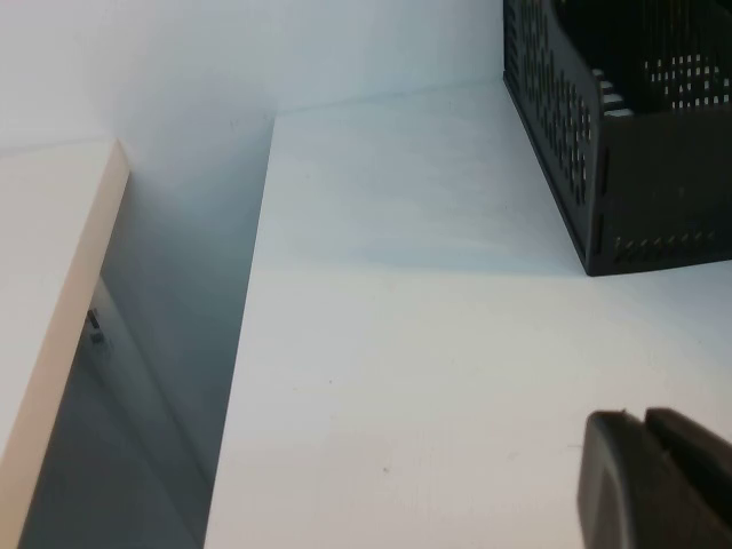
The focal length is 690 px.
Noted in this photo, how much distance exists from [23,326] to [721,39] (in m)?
0.467

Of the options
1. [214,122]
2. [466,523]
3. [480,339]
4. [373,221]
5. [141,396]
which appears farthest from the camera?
[141,396]

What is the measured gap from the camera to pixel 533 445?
314mm

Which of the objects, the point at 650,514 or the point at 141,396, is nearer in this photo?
the point at 650,514

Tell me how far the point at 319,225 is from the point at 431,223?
7.5 centimetres

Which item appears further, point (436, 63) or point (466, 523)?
point (436, 63)

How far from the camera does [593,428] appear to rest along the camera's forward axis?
0.349 feet

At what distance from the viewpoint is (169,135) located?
585mm

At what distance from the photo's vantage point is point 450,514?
11.62 inches

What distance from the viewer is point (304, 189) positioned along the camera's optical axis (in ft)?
1.624

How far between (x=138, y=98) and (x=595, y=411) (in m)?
0.430

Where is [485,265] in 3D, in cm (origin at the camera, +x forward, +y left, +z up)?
(40.8, -7.3, 1.1)

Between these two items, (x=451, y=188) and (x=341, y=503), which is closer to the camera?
(x=341, y=503)

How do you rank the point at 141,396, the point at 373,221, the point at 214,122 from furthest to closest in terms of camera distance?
the point at 141,396 > the point at 214,122 > the point at 373,221

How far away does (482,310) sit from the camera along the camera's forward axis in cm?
38.1

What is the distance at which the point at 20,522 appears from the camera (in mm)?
346

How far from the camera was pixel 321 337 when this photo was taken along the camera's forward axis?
0.382m

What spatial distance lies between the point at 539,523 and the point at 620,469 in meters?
0.215

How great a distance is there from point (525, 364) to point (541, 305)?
0.043 metres

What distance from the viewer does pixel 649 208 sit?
0.353 m

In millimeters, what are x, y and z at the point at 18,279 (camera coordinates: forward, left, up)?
(454, 223, 3)

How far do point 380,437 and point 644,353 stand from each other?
0.137 m

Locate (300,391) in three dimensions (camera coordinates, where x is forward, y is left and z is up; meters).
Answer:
(0.356, 0.032, -0.056)
